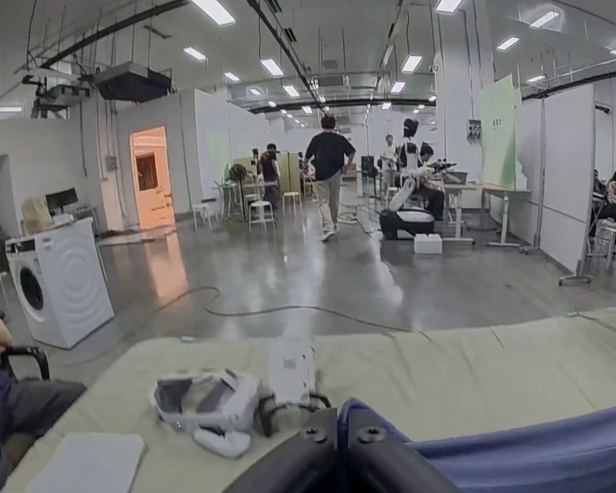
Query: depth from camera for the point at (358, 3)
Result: Maybe 512.5 cm.
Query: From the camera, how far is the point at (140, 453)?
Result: Depth: 52.8 cm.
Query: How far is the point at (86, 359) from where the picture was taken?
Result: Roughly 170.4 cm.
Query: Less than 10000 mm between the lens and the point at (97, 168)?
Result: yep
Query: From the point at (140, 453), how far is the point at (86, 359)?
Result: They're about 165.1 cm apart.
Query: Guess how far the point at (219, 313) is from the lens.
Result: Roughly 233.6 cm.
